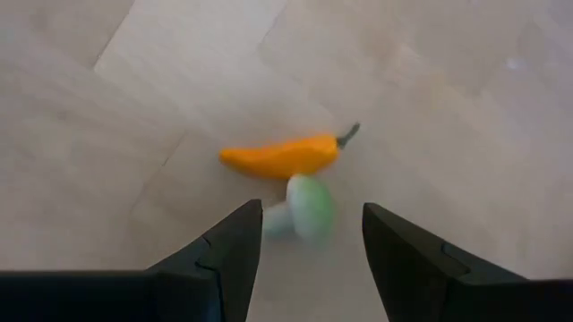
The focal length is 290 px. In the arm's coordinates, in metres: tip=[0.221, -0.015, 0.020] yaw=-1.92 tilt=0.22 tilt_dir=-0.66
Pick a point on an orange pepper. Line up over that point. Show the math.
Orange pepper: pixel (282, 154)
Going straight down, the gripper lands at: (310, 199)
Gap right in the picture ≈ -0.012 m
Gap up in the picture ≈ 0.019 m
Picture right, in the arm's axes = (cos(yaw), sin(yaw)) = (cos(-1.92), sin(-1.92)) = (-0.342, -0.940)
Picture up, in the arm's axes = (-sin(yaw), cos(yaw)) = (0.940, -0.342)
Move = gap right × picture right + gap up × picture up = -0.012 × (-0.342, -0.940) + 0.019 × (0.940, -0.342) = (0.022, 0.005) m
Goal = tip + move = (0.221, -0.015) + (0.022, 0.005) = (0.243, -0.010) m
Distance to move = √(0.022² + 0.005²) = 0.023 m
Lined up already (within 0.02 m)? 0.023 ≥ 0.02, so no
